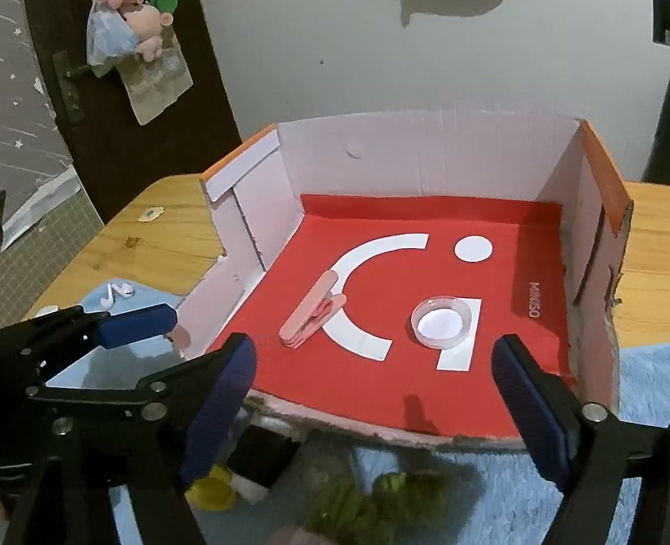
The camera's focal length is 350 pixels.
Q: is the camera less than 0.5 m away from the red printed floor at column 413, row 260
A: Yes.
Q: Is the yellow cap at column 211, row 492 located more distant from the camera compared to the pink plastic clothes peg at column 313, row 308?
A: No.
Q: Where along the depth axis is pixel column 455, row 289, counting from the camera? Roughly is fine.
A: 26 cm, roughly.
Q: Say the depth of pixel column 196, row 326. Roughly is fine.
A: Roughly 26 cm from the viewpoint.
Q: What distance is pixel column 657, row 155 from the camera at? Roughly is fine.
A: Looks like 84 cm.
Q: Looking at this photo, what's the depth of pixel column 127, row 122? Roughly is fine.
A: Depth: 105 cm.
